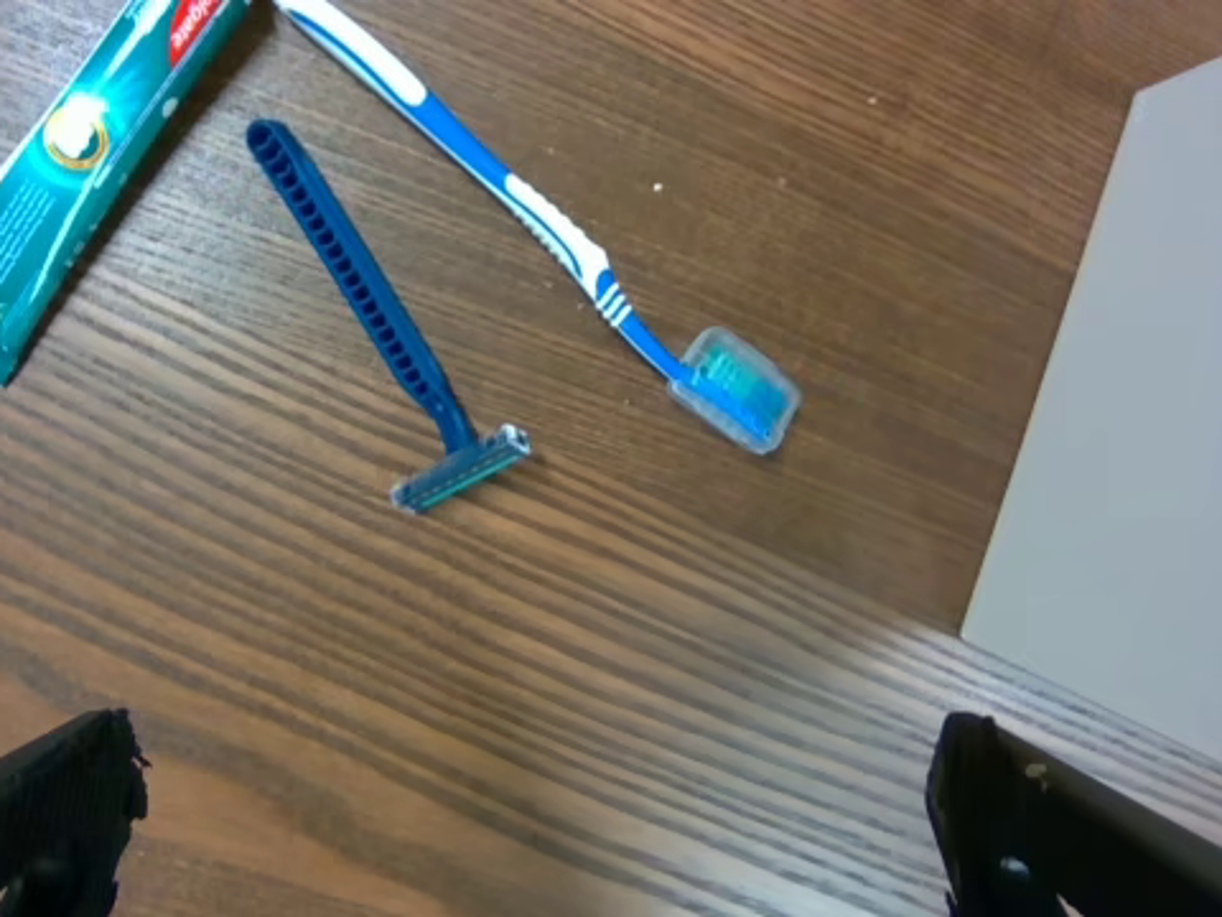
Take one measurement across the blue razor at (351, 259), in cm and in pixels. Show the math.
Actual size: about 11.1 cm
Edge pixels: (280, 123), (470, 487)
Apparent size = sqrt((470 - 280)^2 + (487 - 123)^2) = 411 px
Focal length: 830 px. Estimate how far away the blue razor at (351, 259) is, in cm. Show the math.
Depth = focal length * actual size / apparent size = 830 * 11.1 / 411 = 22.4 cm
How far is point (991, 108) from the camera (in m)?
0.25
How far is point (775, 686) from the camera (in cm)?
26.1
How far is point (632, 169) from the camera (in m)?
0.24
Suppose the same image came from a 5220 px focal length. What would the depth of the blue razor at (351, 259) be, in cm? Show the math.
Depth = focal length * actual size / apparent size = 5220 * 11.1 / 411 = 141.0 cm
